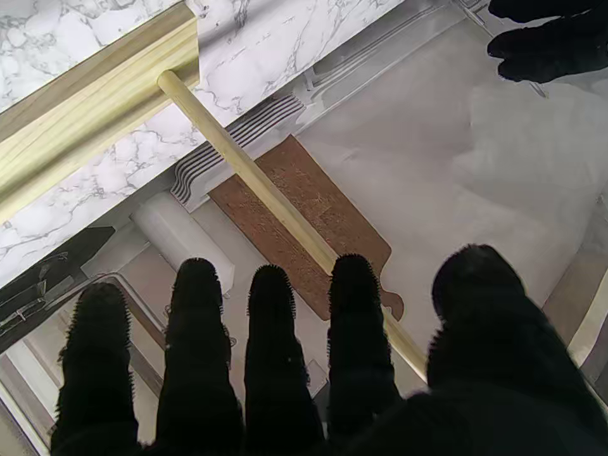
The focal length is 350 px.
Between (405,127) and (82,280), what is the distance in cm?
53.6

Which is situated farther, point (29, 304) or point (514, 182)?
point (514, 182)

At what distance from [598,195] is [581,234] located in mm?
140

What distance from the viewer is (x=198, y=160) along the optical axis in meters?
0.475

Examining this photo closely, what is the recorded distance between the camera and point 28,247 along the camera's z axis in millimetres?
333

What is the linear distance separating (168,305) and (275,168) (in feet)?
0.785

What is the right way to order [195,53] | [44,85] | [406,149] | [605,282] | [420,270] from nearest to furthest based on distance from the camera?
[44,85]
[195,53]
[420,270]
[406,149]
[605,282]

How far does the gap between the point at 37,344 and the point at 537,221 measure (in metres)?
0.778

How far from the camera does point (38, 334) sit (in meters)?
0.390

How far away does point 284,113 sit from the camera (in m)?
0.532

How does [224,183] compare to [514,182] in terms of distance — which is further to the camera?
[514,182]

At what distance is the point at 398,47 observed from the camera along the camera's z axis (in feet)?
2.116

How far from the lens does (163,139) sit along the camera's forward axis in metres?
0.371

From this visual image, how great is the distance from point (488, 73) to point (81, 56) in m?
0.733

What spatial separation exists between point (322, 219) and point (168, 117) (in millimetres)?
250

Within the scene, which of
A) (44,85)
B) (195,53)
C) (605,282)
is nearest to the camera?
(44,85)

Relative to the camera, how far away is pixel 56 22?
17.6 cm

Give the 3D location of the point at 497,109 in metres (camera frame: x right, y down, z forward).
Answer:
(0.365, -0.225, 0.682)

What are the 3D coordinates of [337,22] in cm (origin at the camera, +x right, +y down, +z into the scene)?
(4.4, -27.8, 47.4)

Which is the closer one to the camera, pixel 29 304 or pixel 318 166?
pixel 29 304

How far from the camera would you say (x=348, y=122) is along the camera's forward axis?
0.568 m

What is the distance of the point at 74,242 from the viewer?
40.9 centimetres

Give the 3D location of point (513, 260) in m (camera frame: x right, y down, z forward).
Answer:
(0.341, 0.054, 0.585)
